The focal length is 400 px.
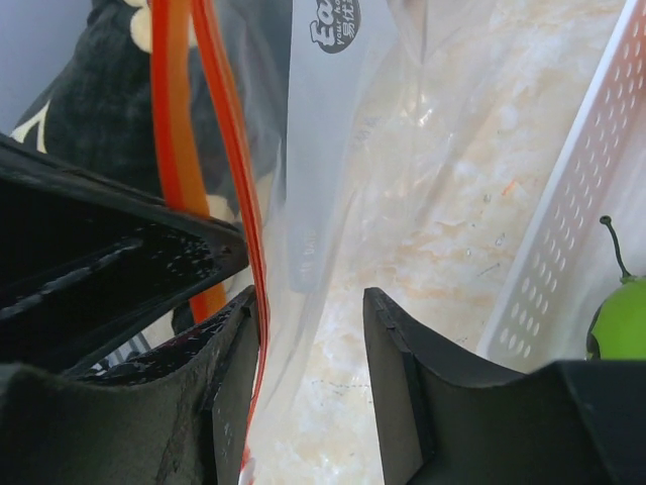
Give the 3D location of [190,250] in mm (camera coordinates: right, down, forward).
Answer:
(-41, 1, 121)

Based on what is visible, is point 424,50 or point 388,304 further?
point 424,50

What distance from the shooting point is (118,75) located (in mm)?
413

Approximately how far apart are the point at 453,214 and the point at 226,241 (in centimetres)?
24.9

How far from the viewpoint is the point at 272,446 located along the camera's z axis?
14.06 inches

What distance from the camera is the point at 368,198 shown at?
1.292 ft

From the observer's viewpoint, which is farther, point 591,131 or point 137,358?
point 591,131

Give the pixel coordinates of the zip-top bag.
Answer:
[343,152]

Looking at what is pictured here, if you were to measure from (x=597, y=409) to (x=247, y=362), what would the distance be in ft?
0.345

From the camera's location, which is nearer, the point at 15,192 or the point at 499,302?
the point at 15,192

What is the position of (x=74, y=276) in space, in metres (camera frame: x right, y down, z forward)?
(-0.065, 0.008, 0.102)

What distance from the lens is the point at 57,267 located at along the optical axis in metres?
0.101

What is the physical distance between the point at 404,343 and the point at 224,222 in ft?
0.231

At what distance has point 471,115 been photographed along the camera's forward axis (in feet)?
1.172

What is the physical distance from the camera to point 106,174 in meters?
0.420

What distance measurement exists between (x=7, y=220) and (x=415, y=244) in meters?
0.297

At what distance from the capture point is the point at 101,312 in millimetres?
111

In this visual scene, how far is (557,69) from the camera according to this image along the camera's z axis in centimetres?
32.3
